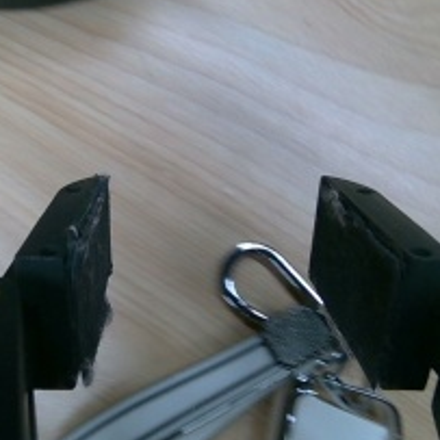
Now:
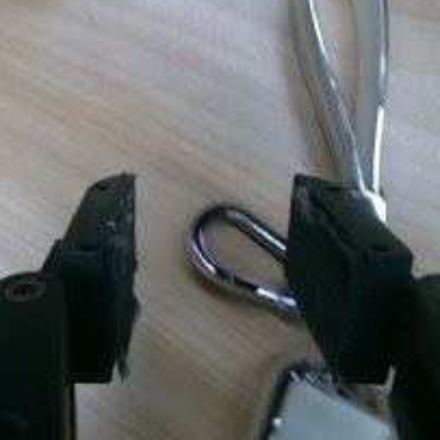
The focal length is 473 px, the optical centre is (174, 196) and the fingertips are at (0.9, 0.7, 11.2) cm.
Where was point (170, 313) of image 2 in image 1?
[210, 339]
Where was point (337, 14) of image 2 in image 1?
[363, 80]
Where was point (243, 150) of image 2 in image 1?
[278, 196]
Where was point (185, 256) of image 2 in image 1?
[220, 288]
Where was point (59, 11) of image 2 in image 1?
[119, 64]
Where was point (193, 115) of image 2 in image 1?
[236, 163]
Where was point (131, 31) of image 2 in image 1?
[183, 85]
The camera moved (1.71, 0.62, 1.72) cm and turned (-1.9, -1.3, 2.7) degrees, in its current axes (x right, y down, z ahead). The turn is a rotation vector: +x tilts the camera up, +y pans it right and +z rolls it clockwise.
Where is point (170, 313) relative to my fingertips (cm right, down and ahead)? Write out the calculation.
Match in image 1: (210, 339)
Lens distortion: small
Without the rotation = (210, 339) rotated by (1.9, 1.3, -2.7) degrees = (227, 320)
Parallax in x = 227 − 170 = 57 px
Pixels from centre = 227 − 174 = 53 px
Depth = (focal length × move right − pixels from centre × move ahead) / parallax = (473 × 1.71 − 53 × 1.72) / 57 = (808.83 − 91.16) / 57 = 717.67 / 57 = 12.6 cm
Right of the camera = (x − centre x) × depth / focal length = (170 − 174) × 12.6 / 473 = -0.1 cm
Down from the camera = (y − centre y) × depth / focal length = (313 − 196) × 12.6 / 473 = 3.1 cm
From the fingertips = (right, down, depth) − fingertips = (-0.1, 3.1, 12.6) − (0.9, 0.7, 11.2) = (-1.0, 2.4, 1.4) cm
Between the fingers? no
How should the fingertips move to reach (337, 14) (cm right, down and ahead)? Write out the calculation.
Match in image 1: (363, 80)
Lens distortion: small
Without the rotation = (363, 80) rotated by (1.9, 1.3, -2.7) degrees = (371, 53)
Parallax in y = 53 − 14 = 39 px
Pixels from centre = 53 − 196 = -143 px
Depth = (focal length × move down − pixels from centre × move ahead) / parallax = (473 × 0.62 − (-143) × 1.72) / 39 = (293.26 − (-245.96)) / 39 = 539.22 / 39 = 13.8 cm
Right of the camera = (x − centre x) × depth / focal length = (337 − 174) × 13.8 / 473 = 4.8 cm
Down from the camera = (y − centre y) × depth / focal length = (14 − 196) × 13.8 / 473 = -5.3 cm
From the fingertips = (right, down, depth) − fingertips = (4.8, -5.3, 13.8) − (0.9, 0.7, 11.2) = (3.9, -6.0, 2.6) cm
Between the fingers? no
